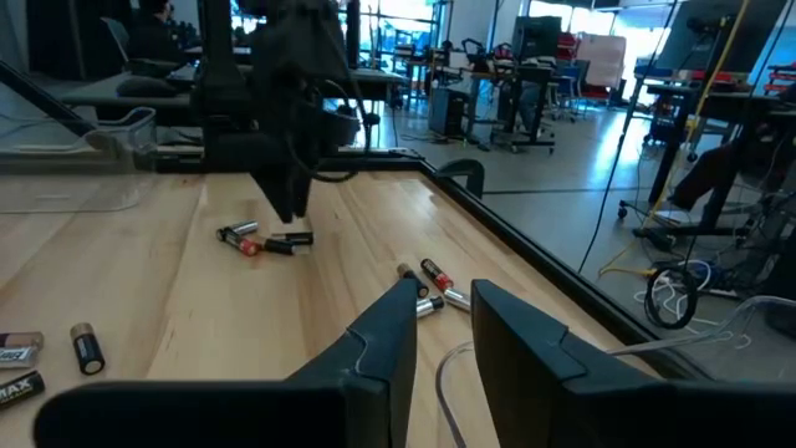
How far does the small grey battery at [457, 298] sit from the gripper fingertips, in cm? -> 28.8 cm
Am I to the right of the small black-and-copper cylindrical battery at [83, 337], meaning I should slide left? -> yes
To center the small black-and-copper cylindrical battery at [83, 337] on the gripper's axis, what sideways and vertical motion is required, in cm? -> 24.2 cm to the left; 12.3 cm down
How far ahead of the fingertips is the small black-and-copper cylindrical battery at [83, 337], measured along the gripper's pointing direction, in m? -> 0.148 m
